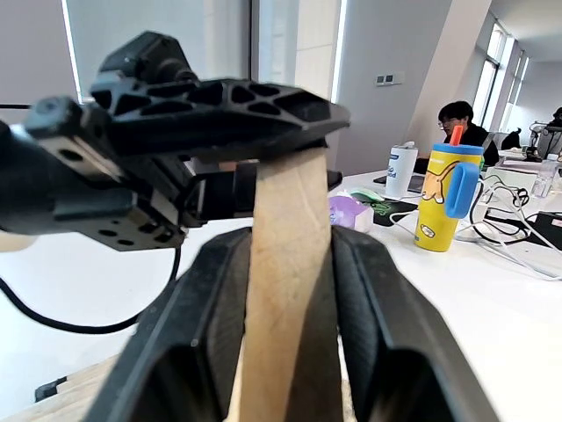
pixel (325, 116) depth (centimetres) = 10.6
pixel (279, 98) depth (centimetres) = 10.4
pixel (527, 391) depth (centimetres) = 25.3
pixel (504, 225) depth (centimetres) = 67.5
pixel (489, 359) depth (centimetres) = 29.0
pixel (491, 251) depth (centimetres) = 56.2
